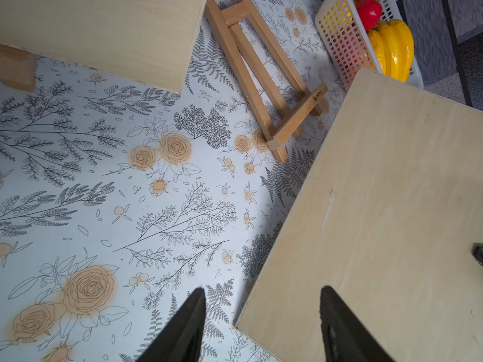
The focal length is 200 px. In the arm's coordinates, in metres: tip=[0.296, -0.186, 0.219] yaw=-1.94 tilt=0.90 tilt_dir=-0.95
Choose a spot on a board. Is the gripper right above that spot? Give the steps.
Board: pixel (423, 181)
Where the gripper would land: (170, 256)
Offset right in the picture ~ 0.307 m
Offset up in the picture ~ 0.095 m
Picture right, in the arm's axes = (cos(yaw), sin(yaw)) = (cos(-1.94), sin(-1.94)) = (-0.361, -0.933)
Picture up, in the arm's axes = (-sin(yaw), cos(yaw)) = (0.933, -0.361)
Move = offset right * picture right + offset up * picture up = 0.307 * (-0.361, -0.933) + 0.095 * (0.933, -0.361) = (-0.022, -0.321) m
Goal = tip + move = (0.296, -0.186) + (-0.022, -0.321) = (0.274, -0.507) m
Length of the move = sqrt((-0.022)**2 + (-0.321)**2) = 0.322 m
Lined up (within 0.02 m)? 0.322 >= 0.02, so no
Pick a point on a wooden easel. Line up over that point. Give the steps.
Wooden easel: pixel (224, 19)
Where the gripper would land: (170, 256)
Offset right in the picture ~ 0.044 m
Offset up in the picture ~ 0.351 m
Picture right, in the arm's axes = (cos(yaw), sin(yaw)) = (cos(-1.94), sin(-1.94)) = (-0.361, -0.933)
Picture up, in the arm's axes = (-sin(yaw), cos(yaw)) = (0.933, -0.361)
Move = offset right * picture right + offset up * picture up = 0.044 * (-0.361, -0.933) + 0.351 * (0.933, -0.361) = (0.312, -0.168) m
Goal = tip + move = (0.296, -0.186) + (0.312, -0.168) = (0.608, -0.354) m
Length of the move = sqrt(0.312**2 + (-0.168)**2) = 0.354 m
Already lined up (within 0.02 m)? 0.354 >= 0.02, so no
